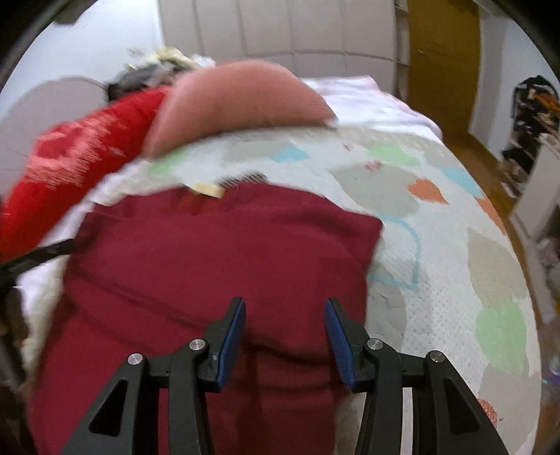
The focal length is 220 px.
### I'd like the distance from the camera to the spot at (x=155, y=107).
45.0 centimetres

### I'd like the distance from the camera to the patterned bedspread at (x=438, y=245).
17.6 centimetres

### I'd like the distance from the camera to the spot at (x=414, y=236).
18.8 centimetres

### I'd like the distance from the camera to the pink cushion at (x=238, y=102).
35.0 centimetres

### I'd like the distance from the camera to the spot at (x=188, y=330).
13.7 centimetres

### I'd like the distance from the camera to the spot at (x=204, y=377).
6.3 centimetres

